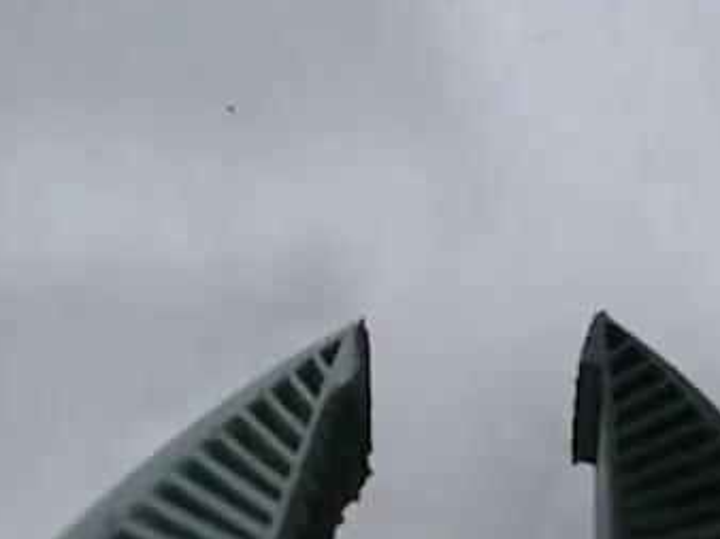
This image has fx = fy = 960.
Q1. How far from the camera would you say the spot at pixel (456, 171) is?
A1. 6.4 inches

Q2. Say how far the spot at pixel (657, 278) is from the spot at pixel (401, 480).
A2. 2.2 inches

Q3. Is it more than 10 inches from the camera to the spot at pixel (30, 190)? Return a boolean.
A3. false

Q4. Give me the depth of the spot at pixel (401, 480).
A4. 6.8 inches

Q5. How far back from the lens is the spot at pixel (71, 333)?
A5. 6.5 inches

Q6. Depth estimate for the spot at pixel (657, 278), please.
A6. 6.6 inches

